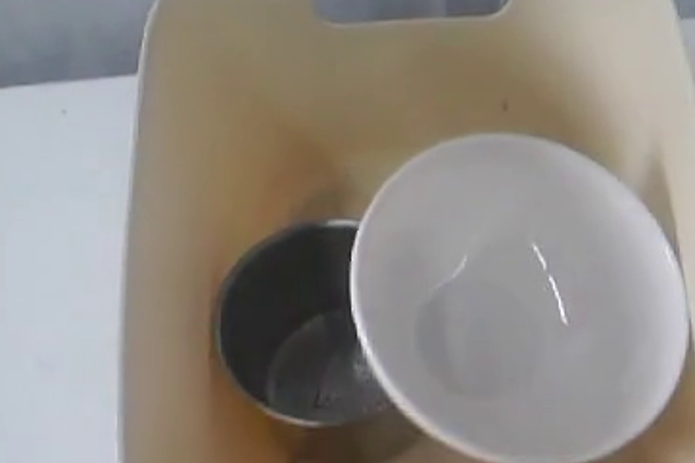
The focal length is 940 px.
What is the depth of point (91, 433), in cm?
41.0
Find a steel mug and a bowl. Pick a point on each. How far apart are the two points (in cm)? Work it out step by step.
Steel mug: pixel (298, 335), depth ≈ 41.4 cm
Bowl: pixel (519, 298), depth ≈ 32.4 cm
Offset across the image ≈ 9.3 cm
Depth offset = 41.4 - 32.4 = 9.0 cm
Distance = √(offset across the image² + depth offset²) = √(9.3² + 9.0²) = 12.9 cm
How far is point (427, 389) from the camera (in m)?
0.295
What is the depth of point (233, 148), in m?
0.385
